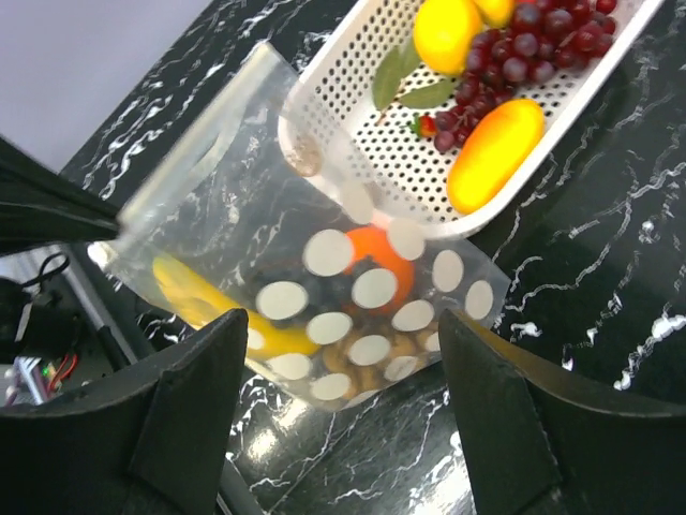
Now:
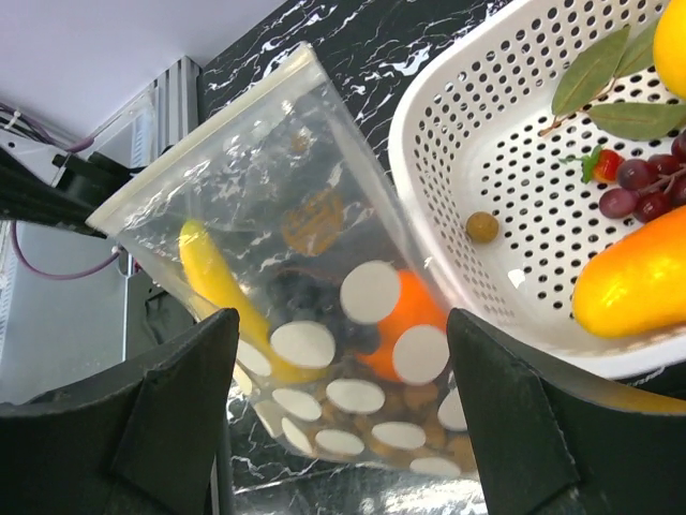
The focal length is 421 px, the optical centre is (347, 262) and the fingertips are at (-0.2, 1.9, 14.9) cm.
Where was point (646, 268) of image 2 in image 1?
[480, 158]
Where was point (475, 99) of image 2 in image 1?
[325, 113]
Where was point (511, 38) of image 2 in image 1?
[334, 65]
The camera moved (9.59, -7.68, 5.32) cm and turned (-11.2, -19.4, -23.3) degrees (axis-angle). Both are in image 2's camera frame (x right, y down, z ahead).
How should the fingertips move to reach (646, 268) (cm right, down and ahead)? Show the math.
In image 1: (480, 158)
Lens distortion: small
With the camera's turn undone = (480, 158) rotated by (11.2, 19.4, 23.3) degrees = (738, 148)
Parallax in y = 148 - 268 = -120 px
Pixels from centre = 148 - 262 = -114 px
Depth = (focal length * move down - pixels from centre * move ahead) / parallax = (421 * (-7.68) - (-114) * 5.32) / (-120) = (-3233.28 - (-606.48)) / (-120) = -2626.8 / (-120) = 21.9 cm
Right of the camera ≈ 15.8 cm
Down from the camera ≈ 0.3 cm
Offset = (right, down, depth) - fingertips = (15.8, 0.3, 21.9) - (-0.2, 1.9, 14.9) = (16.0, -1.6, 7.0) cm
Would closing now pinch that exact spot? no
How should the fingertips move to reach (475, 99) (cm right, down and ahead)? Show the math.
In image 1: (325, 113)
Lens distortion: small
With the camera's turn undone = (325, 113) rotated by (11.2, 19.4, 23.3) degrees = (564, 35)
Parallax in x = 564 - 475 = 89 px
Pixels from centre = 564 - 347 = 217 px
Depth = (focal length * move right - pixels from centre * move ahead) / parallax = (421 * 9.59 - 217 * 5.32) / 89 = (4037.39 - 1154.44) / 89 = 2882.95 / 89 = 32.4 cm
Right of the camera ≈ 10.0 cm
Down from the camera ≈ -12.7 cm
Offset = (right, down, depth) - fingertips = (10.0, -12.7, 32.4) - (-0.2, 1.9, 14.9) = (10.2, -14.6, 17.5) cm
Would closing now pinch that exact spot? no
